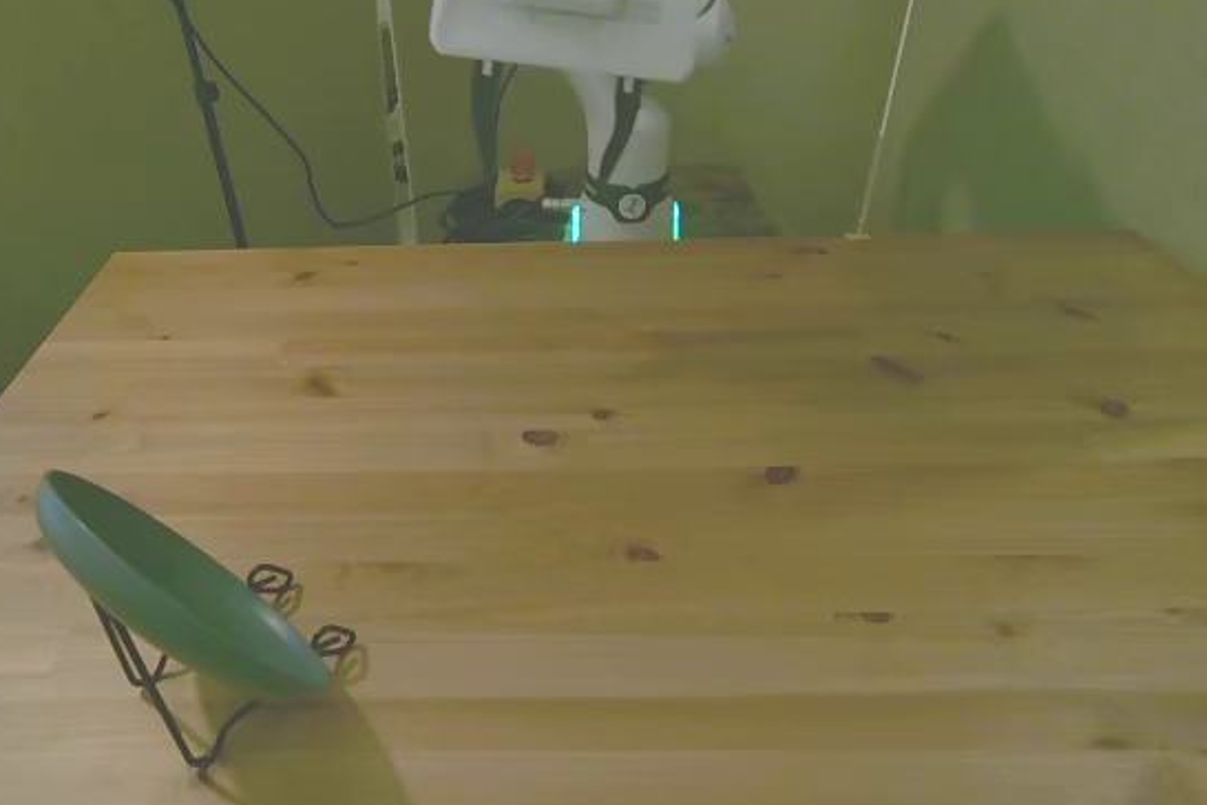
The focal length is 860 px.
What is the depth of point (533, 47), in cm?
62.6
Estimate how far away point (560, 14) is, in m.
0.616
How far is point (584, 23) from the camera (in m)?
0.616
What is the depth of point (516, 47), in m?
0.628
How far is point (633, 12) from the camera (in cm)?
61.1
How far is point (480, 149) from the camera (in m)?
0.662
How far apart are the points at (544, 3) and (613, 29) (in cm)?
5.3
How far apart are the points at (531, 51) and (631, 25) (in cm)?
7.3
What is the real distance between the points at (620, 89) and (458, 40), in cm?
12.4
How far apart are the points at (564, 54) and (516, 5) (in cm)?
4.9
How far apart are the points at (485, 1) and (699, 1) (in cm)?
15.4
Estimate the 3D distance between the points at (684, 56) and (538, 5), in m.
0.111
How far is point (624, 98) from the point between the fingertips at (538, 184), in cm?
9.4
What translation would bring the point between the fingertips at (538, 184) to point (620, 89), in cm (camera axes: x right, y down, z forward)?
5.8, -6.4, -4.2
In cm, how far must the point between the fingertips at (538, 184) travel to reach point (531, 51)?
10.2
